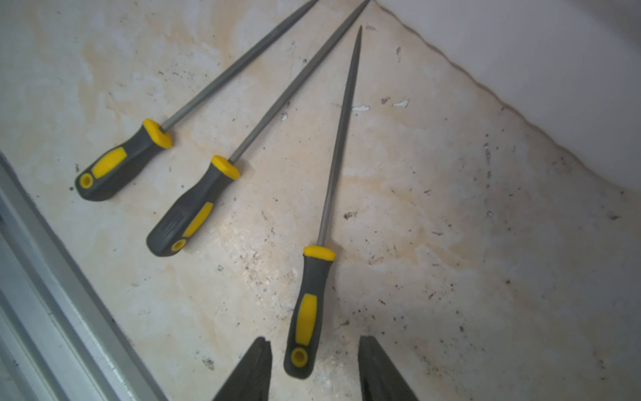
Input: Where does the yellow-and-black handle near x=190, y=211 sit relative to the end effector, in its frame, along all three axes, in inches? Use signs: + is right and up and forward.
Output: [-2.6, +1.4, +1.6]
